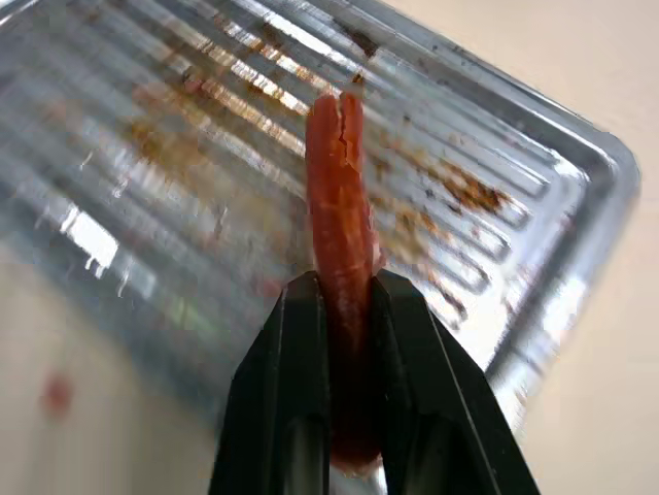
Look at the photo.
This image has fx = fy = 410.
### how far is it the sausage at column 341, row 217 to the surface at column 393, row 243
The direct distance between the sausage at column 341, row 217 and the surface at column 393, row 243 works out to 4.7 cm.

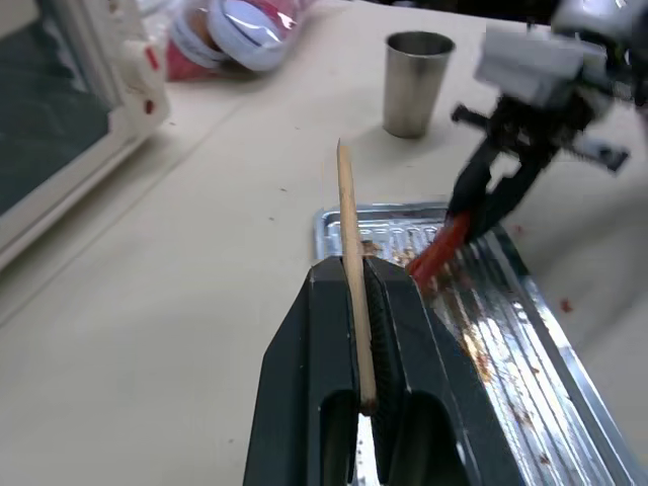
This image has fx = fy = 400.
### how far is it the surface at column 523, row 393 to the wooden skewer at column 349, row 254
The direct distance between the surface at column 523, row 393 and the wooden skewer at column 349, row 254 works out to 17.0 cm.

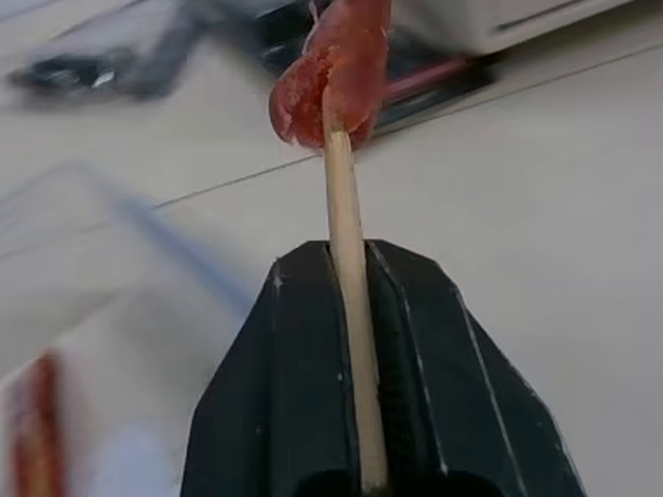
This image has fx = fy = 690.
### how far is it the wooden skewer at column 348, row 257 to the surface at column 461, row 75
The direct distance between the wooden skewer at column 348, row 257 and the surface at column 461, row 75 works out to 28.3 cm.

